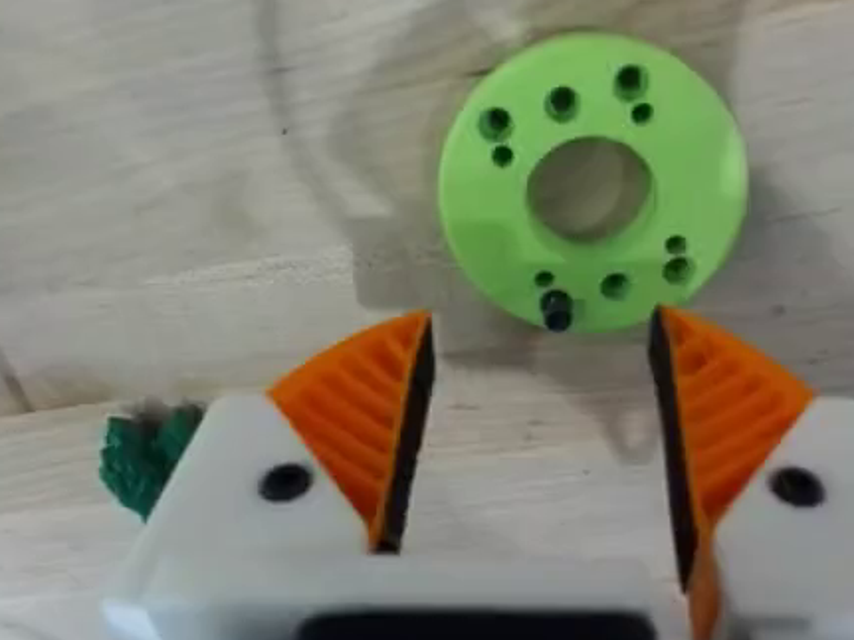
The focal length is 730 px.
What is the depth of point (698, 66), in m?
0.210
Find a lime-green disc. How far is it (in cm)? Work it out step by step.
Location: (587, 84)
Opposite edges: (438, 182), (746, 182)
Size in the image = 746 - 438 = 308 px
Physical size ≈ 8.7 cm
Distance from the camera = focal length · physical size / size in the image = 730 · 8.7 / 308 = 20.6 cm
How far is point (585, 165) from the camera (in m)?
0.222
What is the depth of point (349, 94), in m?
0.219
